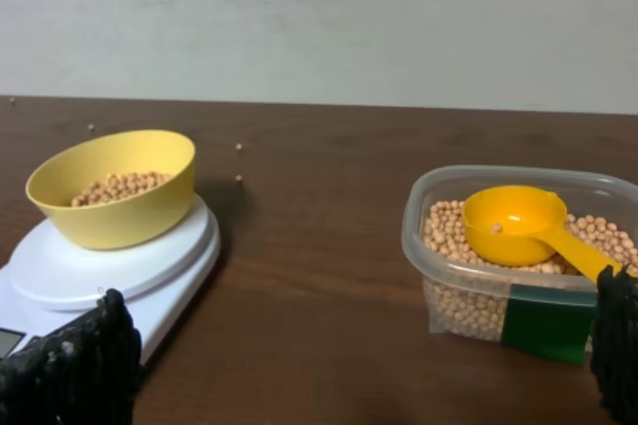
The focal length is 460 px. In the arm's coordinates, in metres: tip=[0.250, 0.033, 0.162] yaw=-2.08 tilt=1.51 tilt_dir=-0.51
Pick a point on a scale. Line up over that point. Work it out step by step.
Scale: pixel (53, 280)
Spot straight below the gripper: below the picture
Offset right in the picture ≈ -0.204 m
Offset up in the picture ≈ 0.164 m
Picture right, in the arm's axes = (cos(yaw), sin(yaw)) = (cos(-2.08), sin(-2.08)) = (-0.487, -0.873)
Picture up, in the arm's axes = (-sin(yaw), cos(yaw)) = (0.873, -0.487)
Move = offset right · picture right + offset up · picture up = -0.204 · (-0.487, -0.873) + 0.164 · (0.873, -0.487) = (0.243, 0.098) m
Goal = tip + move = (0.250, 0.033) + (0.243, 0.098) = (0.493, 0.131) m
Length of the move = √(0.243² + 0.098²) = 0.262 m
Already lined up (within 0.02 m)? 0.262 ≥ 0.02, so no
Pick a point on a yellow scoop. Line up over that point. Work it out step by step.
Yellow scoop: pixel (515, 213)
Spot straight below the gripper: below the picture
Offset right in the picture ≈ 0.106 m
Offset up in the picture ≈ 0.194 m
Picture right, in the arm's axes = (cos(yaw), sin(yaw)) = (cos(-2.08), sin(-2.08)) = (-0.487, -0.873)
Picture up, in the arm's axes = (-sin(yaw), cos(yaw)) = (0.873, -0.487)
Move = offset right · picture right + offset up · picture up = 0.106 · (-0.487, -0.873) + 0.194 · (0.873, -0.487) = (0.118, -0.187) m
Goal = tip + move = (0.250, 0.033) + (0.118, -0.187) = (0.368, -0.154) m
Length of the move = √(0.118² + (-0.187)²) = 0.221 m
Already lined up (within 0.02 m)? 0.221 ≥ 0.02, so no
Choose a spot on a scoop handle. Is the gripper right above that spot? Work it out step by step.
Scoop handle: pixel (584, 256)
Spot straight below the gripper: below the picture
Offset right in the picture ≈ 0.122 m
Offset up in the picture ≈ 0.129 m
Picture right, in the arm's axes = (cos(yaw), sin(yaw)) = (cos(-2.08), sin(-2.08)) = (-0.487, -0.873)
Picture up, in the arm's axes = (-sin(yaw), cos(yaw)) = (0.873, -0.487)
Move = offset right · picture right + offset up · picture up = 0.122 · (-0.487, -0.873) + 0.129 · (0.873, -0.487) = (0.053, -0.169) m
Goal = tip + move = (0.250, 0.033) + (0.053, -0.169) = (0.303, -0.136) m
Length of the move = √(0.053² + (-0.169)²) = 0.177 m
Lined up (within 0.02 m)? 0.177 ≥ 0.02, so no
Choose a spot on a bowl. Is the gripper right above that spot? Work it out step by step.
Bowl: pixel (114, 225)
Spot straight below the gripper: below the picture
Offset right in the picture ≈ -0.160 m
Offset up in the picture ≈ 0.181 m
Picture right, in the arm's axes = (cos(yaw), sin(yaw)) = (cos(-2.08), sin(-2.08)) = (-0.487, -0.873)
Picture up, in the arm's axes = (-sin(yaw), cos(yaw)) = (0.873, -0.487)
Move = offset right · picture right + offset up · picture up = -0.160 · (-0.487, -0.873) + 0.181 · (0.873, -0.487) = (0.236, 0.052) m
Goal = tip + move = (0.250, 0.033) + (0.236, 0.052) = (0.486, 0.085) m
Length of the move = √(0.236² + 0.052²) = 0.242 m
Lined up (within 0.02 m)? 0.242 ≥ 0.02, so no
